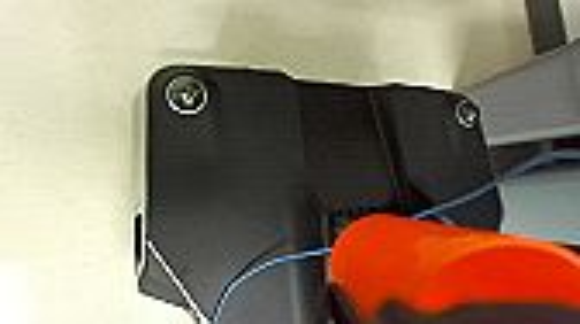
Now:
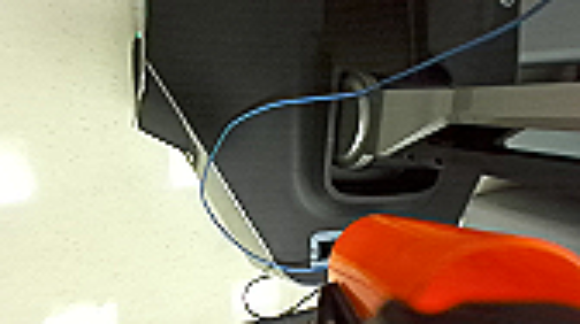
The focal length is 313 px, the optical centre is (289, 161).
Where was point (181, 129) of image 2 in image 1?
[181, 298]
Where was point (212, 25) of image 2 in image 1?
[208, 196]
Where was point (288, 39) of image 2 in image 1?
[278, 197]
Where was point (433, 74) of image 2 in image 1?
[417, 200]
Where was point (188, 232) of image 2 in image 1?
out of view
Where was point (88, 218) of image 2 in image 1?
out of view
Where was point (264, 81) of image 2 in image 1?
[259, 239]
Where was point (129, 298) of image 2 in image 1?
out of view
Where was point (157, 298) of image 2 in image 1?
out of view
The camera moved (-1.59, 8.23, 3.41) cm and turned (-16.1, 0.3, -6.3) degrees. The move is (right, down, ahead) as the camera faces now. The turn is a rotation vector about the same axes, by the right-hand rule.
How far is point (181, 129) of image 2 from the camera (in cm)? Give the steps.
In image 1: (181, 298)
Lens distortion: small
With the camera's turn undone = (181, 298) rotated by (16.1, -0.3, 6.3) degrees = (178, 191)
Disparity in y = 191 − 129 = 62 px
Pixels from centre = 191 − 161 = 30 px
Depth = (focal length × move down − pixels from centre × move ahead) ÷ disparity = (313 × 8.23 − 30 × 3.41) ÷ 62 = (2575.99 − 102.3) ÷ 62 = 2473.69 ÷ 62 = 39.9 cm
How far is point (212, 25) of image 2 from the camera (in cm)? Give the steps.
In image 1: (208, 196)
Lens distortion: small
With the camera's turn undone = (208, 196) rotated by (16.1, -0.3, 6.3) degrees = (207, 98)
Disparity in y = 98 − 25 = 73 px
Pixels from centre = 98 − 161 = -63 px
Depth = (focal length × move down − pixels from centre × move ahead) ÷ disparity = (313 × 8.23 − (-63) × 3.41) ÷ 73 = (2575.99 − (-214.83)) ÷ 73 = 2790.82 ÷ 73 = 38.2 cm
